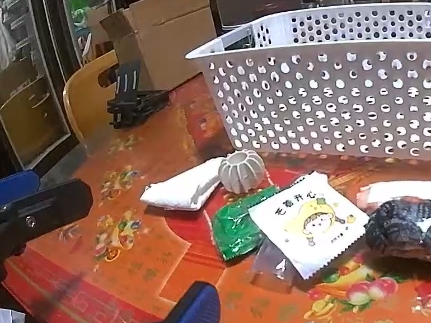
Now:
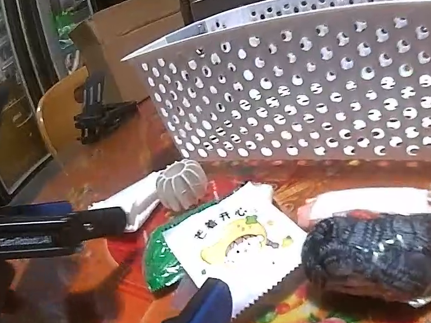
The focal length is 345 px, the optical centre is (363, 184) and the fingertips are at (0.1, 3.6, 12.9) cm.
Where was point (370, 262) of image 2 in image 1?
[422, 232]
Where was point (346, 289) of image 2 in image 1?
[400, 253]
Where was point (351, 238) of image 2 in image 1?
[409, 215]
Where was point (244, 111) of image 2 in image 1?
[305, 113]
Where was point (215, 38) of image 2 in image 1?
[285, 51]
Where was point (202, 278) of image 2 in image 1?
[286, 246]
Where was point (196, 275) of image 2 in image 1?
[280, 243]
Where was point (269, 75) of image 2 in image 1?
[331, 86]
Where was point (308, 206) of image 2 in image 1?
[365, 193]
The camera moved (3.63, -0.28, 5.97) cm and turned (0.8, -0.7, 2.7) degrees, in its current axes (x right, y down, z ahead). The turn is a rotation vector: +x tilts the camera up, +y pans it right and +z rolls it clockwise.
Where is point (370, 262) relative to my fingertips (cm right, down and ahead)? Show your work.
In image 1: (422, 232)
Lens distortion: small
With the camera's turn undone = (422, 232) rotated by (-0.8, 0.7, -2.7) degrees = (429, 234)
Disparity in x = 429 - 370 = 59 px
Pixels from centre = 429 - 363 = 66 px
Depth = (focal length · move right - pixels from centre · move ahead) / disparity = (345 · 3.63 - 66 · 5.97) / 59 = (1252.35 - 394.02) / 59 = 858.33 / 59 = 14.5 cm
Right of the camera = (x - centre x) · depth / focal length = (370 - 363) · 14.5 / 345 = 0.3 cm
Down from the camera = (y - centre y) · depth / focal length = (262 - 184) · 14.5 / 345 = 3.3 cm
Offset = (right, down, depth) - fingertips = (0.3, 3.3, 14.5) - (0.1, 3.6, 12.9) = (0.2, -0.3, 1.6) cm
Between the fingers? no
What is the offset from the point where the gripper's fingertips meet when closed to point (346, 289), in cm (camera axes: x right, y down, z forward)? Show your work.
In image 1: (400, 253)
Lens distortion: small
With the camera's turn undone = (400, 253) rotated by (-0.8, 0.7, -2.7) degrees = (408, 256)
Disparity in x = 408 - 346 = 62 px
Pixels from centre = 408 - 363 = 45 px
Depth = (focal length · move right - pixels from centre · move ahead) / disparity = (345 · 3.63 - 45 · 5.97) / 62 = (1252.35 - 268.65) / 62 = 983.7 / 62 = 15.9 cm
Right of the camera ≈ -0.8 cm
Down from the camera ≈ 5.0 cm
Offset = (right, down, depth) - fingertips = (-0.8, 5.0, 15.9) - (0.1, 3.6, 12.9) = (-0.9, 1.4, 3.0) cm
Between the fingers? no
